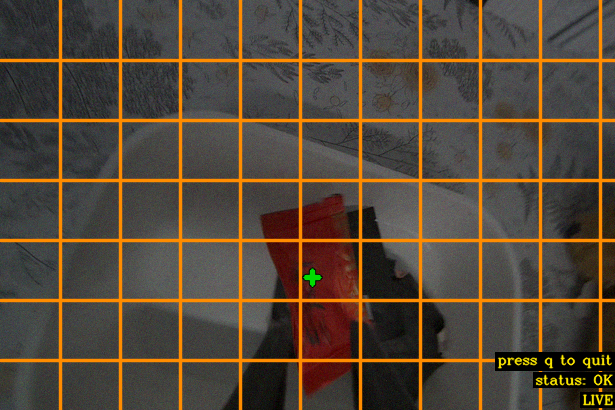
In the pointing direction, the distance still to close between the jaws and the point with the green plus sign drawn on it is 5.6 cm.
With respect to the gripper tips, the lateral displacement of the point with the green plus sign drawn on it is 0.1 cm left.
